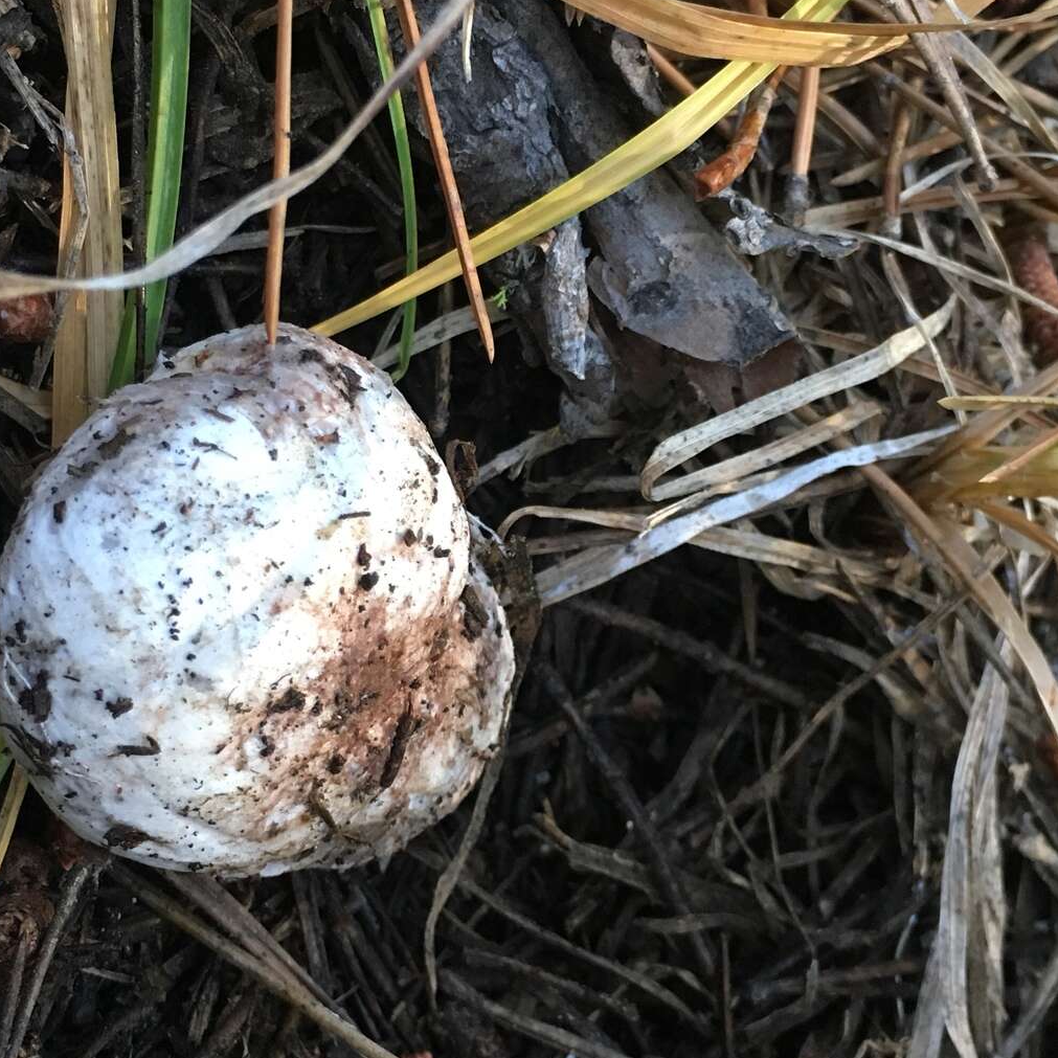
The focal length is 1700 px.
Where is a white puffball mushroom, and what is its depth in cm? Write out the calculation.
Location: (250, 617)
Edges: (233, 331), (268, 871)
Apparent size = √((268 - 233)² + (871 - 331)²) = 541 px
Physical size ≈ 3.7 cm
Distance from the camera = focal length · physical size / apparent size = 1700 · 3.7 / 541 = 11.6 cm
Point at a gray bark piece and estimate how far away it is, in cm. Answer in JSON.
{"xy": [647, 221], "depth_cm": 14.0}
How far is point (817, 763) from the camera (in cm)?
15.8
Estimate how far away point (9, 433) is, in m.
0.13
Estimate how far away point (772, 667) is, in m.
0.16
